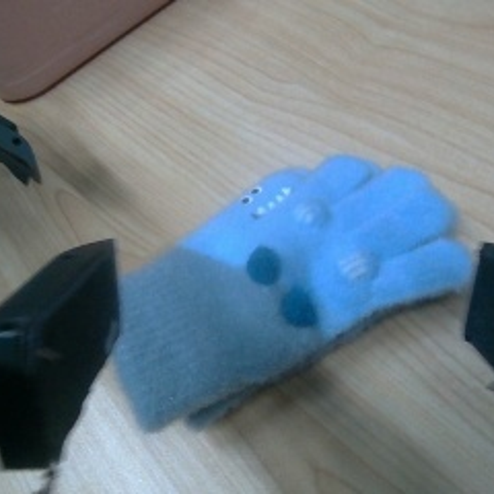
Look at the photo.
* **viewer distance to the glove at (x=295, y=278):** 0.159 m
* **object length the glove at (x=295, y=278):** 0.130 m
